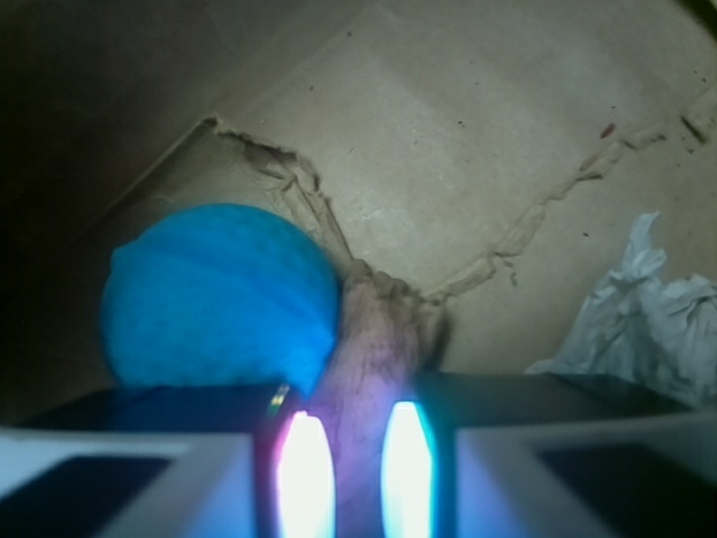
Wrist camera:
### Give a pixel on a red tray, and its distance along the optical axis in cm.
red tray not found

